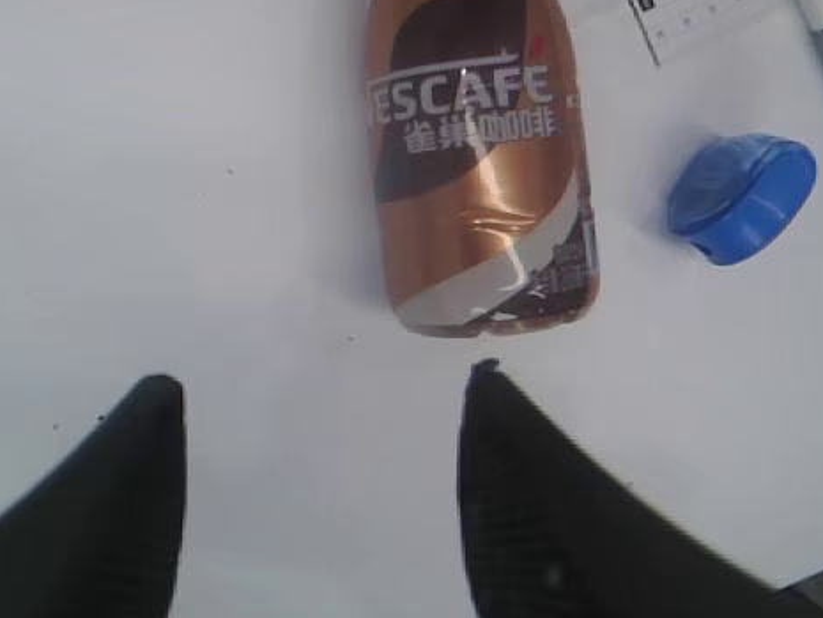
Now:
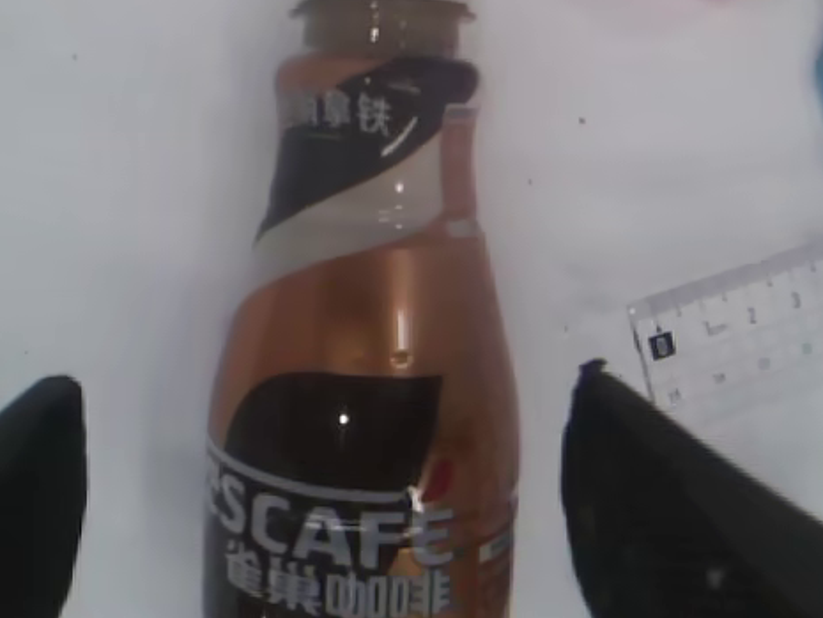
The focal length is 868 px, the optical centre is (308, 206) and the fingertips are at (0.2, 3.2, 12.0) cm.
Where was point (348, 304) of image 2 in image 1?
out of view
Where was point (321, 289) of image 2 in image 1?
out of view
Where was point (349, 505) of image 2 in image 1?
[485, 68]
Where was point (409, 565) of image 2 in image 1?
[528, 102]
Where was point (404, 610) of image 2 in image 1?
[530, 132]
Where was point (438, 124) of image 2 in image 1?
out of view
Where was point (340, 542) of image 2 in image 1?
[483, 93]
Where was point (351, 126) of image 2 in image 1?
out of view
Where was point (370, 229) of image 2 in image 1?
out of view
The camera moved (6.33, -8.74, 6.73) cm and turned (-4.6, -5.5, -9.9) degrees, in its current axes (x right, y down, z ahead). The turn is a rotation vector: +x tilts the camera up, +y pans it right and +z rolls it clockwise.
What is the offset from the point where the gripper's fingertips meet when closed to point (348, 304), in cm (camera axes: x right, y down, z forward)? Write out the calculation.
Same point in image 1: out of view, so can't triangulate
Depth by eye ≈ 14.0 cm
Right of the camera = (x − centre x) × depth / focal length = (348 − 308) × 14.0 / 868 = 0.6 cm
Down from the camera = (y − centre y) × depth / focal length = (304 − 206) × 14.0 / 868 = 1.6 cm
From the fingertips = (right, down, depth) − fingertips = (0.6, 1.6, 14.0) − (0.2, 3.2, 12.0) = (0.4, -1.6, 2.0) cm
Between the fingers? no
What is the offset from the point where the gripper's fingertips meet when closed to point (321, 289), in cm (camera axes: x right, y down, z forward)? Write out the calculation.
Same point in image 1: out of view, so can't triangulate
Depth by eye ≈ 14.2 cm
Right of the camera = (x − centre x) × depth / focal length = (321 − 308) × 14.2 / 868 = 0.2 cm
Down from the camera = (y − centre y) × depth / focal length = (289 − 206) × 14.2 / 868 = 1.4 cm
From the fingertips = (right, down, depth) − fingertips = (0.2, 1.4, 14.2) − (0.2, 3.2, 12.0) = (0.0, -1.8, 2.2) cm
Between the fingers? no
